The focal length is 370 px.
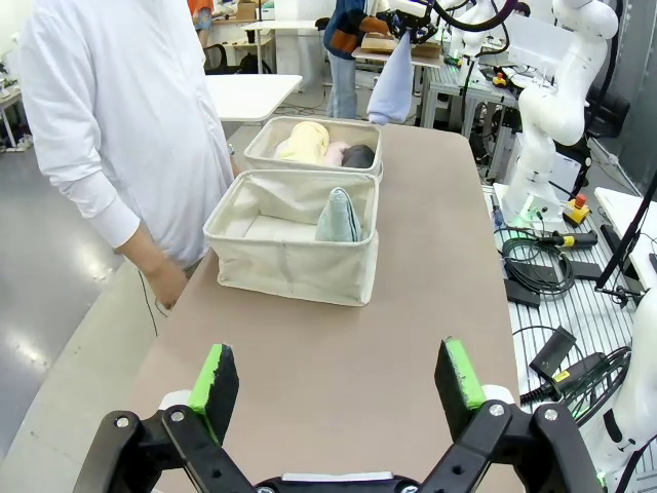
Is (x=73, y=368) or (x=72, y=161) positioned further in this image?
(x=73, y=368)

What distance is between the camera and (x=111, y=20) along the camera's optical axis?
48.9cm

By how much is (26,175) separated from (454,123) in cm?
414.9

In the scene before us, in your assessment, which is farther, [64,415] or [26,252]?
[26,252]

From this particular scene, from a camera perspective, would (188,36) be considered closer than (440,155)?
Yes

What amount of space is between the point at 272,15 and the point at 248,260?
4.226 meters

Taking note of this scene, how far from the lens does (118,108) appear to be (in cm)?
57.3

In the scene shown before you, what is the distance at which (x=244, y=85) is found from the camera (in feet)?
5.132

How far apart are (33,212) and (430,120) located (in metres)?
3.188

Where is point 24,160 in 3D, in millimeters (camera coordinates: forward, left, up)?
(3081, 3389, 1010)

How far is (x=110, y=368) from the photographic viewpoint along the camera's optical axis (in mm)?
1435

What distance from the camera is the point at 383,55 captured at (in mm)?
2108

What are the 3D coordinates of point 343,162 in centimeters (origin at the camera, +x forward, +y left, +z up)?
(85.7, -3.9, 20.7)

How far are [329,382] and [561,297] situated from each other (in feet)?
2.241

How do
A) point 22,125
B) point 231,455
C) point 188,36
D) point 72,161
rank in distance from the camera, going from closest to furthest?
point 231,455 < point 72,161 < point 188,36 < point 22,125

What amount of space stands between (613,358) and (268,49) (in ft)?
14.210

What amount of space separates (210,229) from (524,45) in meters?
2.477

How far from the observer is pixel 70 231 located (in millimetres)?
2163

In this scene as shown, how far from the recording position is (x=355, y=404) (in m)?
0.500

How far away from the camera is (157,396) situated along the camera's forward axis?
0.490m

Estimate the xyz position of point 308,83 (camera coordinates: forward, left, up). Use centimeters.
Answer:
(428.8, 22.7, 207.0)

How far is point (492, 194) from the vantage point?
1.166m

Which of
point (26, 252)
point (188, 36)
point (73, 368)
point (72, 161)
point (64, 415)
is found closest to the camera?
point (72, 161)
